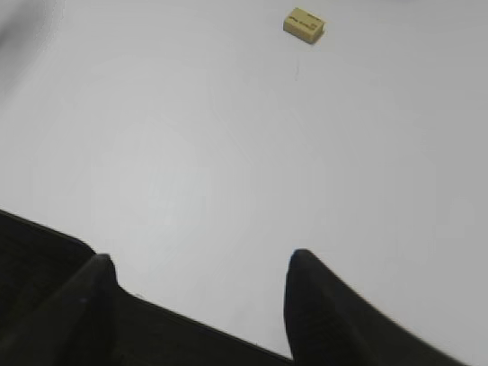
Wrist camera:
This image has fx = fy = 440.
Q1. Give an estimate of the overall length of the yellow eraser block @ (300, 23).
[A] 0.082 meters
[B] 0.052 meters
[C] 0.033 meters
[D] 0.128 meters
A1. C

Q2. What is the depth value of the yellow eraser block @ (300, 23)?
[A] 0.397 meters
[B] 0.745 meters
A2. A

